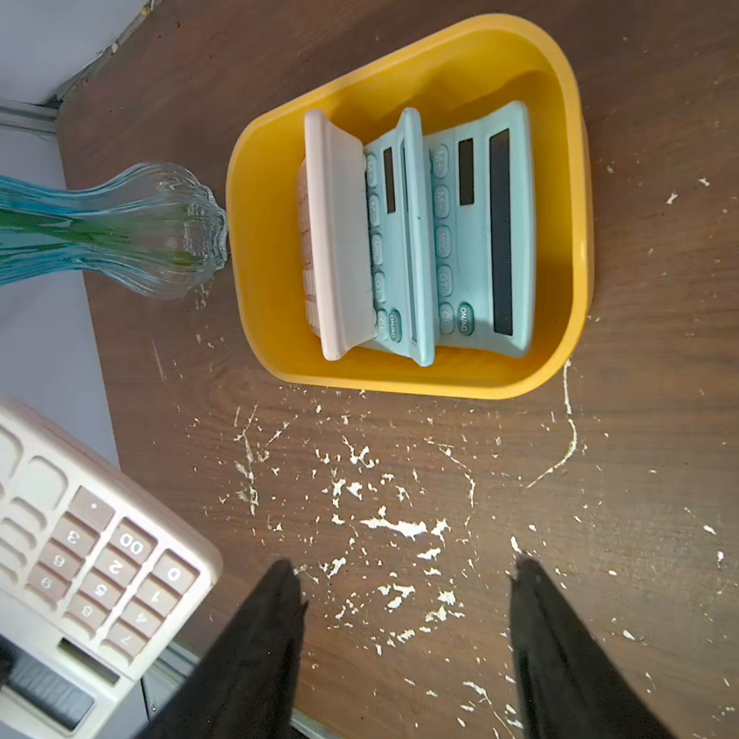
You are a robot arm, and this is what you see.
How far would my fingertips travel in a straight line to get to the blue calculator at 479,154? Use inches. Tell me briefly.
From the end effector fingertips to the blue calculator at 479,154 it is 8.1 in.
